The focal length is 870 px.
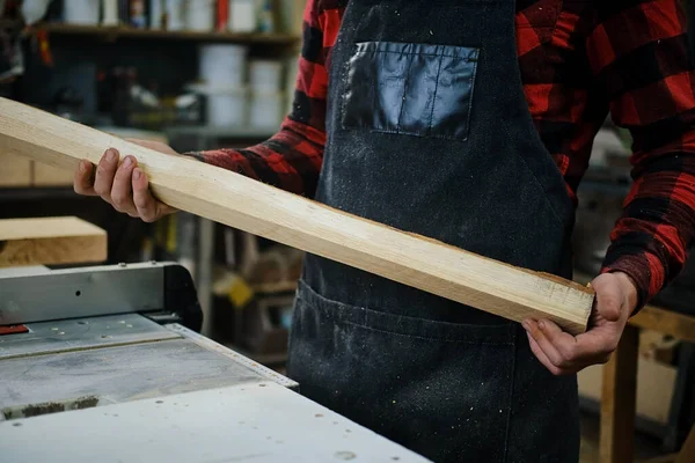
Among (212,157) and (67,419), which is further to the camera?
(212,157)

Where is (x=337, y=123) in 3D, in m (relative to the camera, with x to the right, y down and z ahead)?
(-0.02, -0.17, 1.35)

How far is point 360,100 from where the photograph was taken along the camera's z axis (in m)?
1.31

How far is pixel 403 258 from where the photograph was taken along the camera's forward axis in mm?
1049

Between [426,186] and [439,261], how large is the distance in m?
0.23

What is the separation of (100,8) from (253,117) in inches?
30.3

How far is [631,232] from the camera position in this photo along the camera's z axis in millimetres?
1175

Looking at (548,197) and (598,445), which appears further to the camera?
(598,445)

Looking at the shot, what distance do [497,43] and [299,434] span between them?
0.64 m

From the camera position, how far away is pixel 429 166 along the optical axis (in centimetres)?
125

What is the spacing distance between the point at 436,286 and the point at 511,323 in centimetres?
22

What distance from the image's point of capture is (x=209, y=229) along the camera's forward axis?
3457 millimetres

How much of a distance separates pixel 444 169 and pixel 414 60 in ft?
0.55

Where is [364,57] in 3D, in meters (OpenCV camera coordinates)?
(0.03, -0.26, 1.31)

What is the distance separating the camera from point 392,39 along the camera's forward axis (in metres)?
1.29

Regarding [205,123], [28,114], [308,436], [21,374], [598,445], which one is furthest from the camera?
[205,123]

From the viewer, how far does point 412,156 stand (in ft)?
4.14

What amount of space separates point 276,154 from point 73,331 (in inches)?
18.4

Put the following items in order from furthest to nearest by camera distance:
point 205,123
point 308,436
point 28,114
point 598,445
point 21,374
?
point 205,123, point 598,445, point 28,114, point 21,374, point 308,436

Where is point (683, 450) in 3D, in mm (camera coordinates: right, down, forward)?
(800, 522, 2061)

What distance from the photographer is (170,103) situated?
146 inches

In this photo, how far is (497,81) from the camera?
1216 millimetres

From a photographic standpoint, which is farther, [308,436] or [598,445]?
[598,445]
